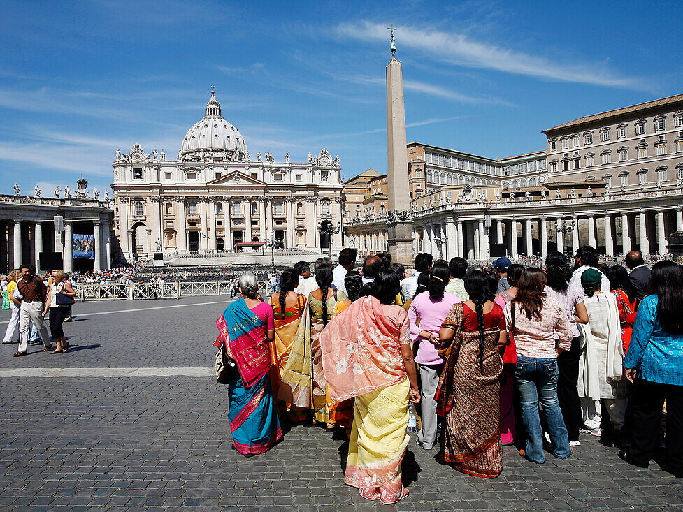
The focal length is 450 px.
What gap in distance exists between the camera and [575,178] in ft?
191

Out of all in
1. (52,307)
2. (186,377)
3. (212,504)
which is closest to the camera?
(212,504)

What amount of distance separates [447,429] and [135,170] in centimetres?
8533

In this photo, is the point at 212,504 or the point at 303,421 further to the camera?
the point at 303,421

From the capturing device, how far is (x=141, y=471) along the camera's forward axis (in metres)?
4.17

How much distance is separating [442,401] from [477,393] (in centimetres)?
41

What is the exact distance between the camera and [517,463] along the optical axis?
14.4 ft

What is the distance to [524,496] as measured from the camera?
3.75 m

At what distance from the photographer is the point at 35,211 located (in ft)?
162

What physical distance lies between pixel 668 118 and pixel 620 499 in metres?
59.2

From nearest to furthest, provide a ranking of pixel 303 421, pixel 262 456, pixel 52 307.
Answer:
pixel 262 456 → pixel 303 421 → pixel 52 307

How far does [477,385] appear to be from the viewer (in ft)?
13.6

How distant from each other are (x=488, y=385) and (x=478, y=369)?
183mm

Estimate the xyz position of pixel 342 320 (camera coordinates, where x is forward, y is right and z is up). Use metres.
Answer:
(3.93, 0.01, -0.57)

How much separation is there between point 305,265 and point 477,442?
11.4 feet

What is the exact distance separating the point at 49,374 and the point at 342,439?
5865 mm

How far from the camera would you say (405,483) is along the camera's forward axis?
4029mm

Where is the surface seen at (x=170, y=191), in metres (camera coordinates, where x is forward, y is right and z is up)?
(79.37, -30.68, 11.63)

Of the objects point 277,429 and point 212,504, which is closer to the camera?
point 212,504

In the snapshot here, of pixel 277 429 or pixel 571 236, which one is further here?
pixel 571 236

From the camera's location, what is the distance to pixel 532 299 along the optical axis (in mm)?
4379

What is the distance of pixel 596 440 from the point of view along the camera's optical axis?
16.3ft

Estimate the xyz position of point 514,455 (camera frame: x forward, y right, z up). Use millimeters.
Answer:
(4604, 1776, -2051)
